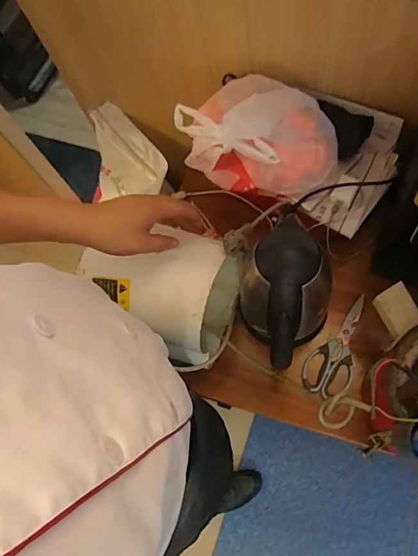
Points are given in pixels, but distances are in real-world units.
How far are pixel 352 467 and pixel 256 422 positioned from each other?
14.18 inches

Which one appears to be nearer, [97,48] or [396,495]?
[97,48]

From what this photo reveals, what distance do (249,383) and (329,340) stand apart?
164 mm

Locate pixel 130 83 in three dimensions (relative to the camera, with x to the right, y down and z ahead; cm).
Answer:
(-17.0, -45.0, 102.2)

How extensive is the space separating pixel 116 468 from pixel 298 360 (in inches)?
20.31

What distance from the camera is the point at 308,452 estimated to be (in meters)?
1.349

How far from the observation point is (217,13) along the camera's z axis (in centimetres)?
76.8

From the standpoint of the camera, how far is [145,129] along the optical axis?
111.5 cm

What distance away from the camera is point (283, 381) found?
702 mm

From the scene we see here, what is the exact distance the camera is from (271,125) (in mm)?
662

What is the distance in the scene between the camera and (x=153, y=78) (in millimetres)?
978

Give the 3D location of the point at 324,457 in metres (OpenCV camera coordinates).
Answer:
(0.391, 0.600, 1.325)

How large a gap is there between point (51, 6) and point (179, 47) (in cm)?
26.0

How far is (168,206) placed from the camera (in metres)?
0.567

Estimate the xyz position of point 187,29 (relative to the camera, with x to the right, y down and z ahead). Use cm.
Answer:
(-3.3, -47.9, 83.8)

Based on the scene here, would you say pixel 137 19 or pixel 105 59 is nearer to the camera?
pixel 137 19

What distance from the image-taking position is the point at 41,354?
0.284 meters

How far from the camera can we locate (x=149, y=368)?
0.392 meters

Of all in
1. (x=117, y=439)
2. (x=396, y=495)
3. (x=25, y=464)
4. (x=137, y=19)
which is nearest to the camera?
(x=25, y=464)

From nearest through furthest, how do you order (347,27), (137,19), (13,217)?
(13,217)
(347,27)
(137,19)

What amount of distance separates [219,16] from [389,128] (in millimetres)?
369

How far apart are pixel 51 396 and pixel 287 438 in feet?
4.232

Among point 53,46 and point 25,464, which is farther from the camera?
point 53,46
